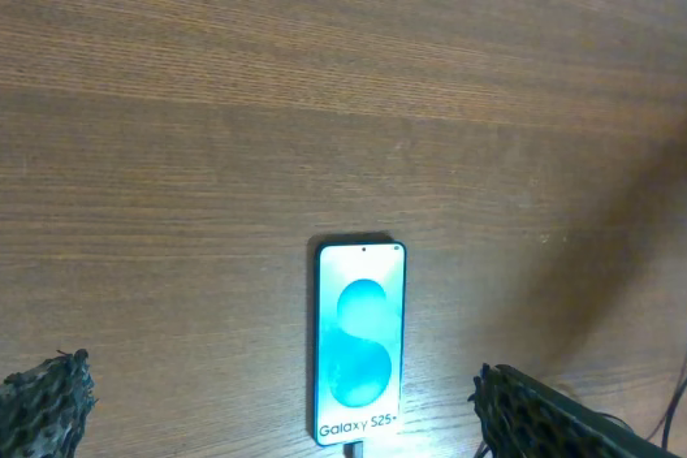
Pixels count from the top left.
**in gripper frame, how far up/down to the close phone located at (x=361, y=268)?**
3.6 in down

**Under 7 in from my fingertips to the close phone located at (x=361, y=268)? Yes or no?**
no

